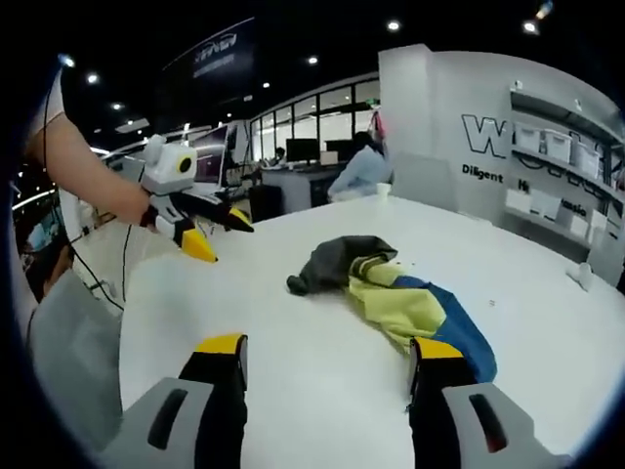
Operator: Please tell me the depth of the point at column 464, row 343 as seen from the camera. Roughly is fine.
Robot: Roughly 19 cm
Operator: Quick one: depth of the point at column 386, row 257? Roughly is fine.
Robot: Roughly 31 cm
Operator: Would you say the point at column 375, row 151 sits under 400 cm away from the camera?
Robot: Yes
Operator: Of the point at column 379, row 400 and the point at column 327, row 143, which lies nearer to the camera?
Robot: The point at column 379, row 400
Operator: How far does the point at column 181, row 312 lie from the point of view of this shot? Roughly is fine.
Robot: Roughly 30 cm
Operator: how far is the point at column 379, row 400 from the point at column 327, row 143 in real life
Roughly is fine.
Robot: Roughly 412 cm
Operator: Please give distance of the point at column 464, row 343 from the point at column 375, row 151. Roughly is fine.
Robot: Roughly 213 cm
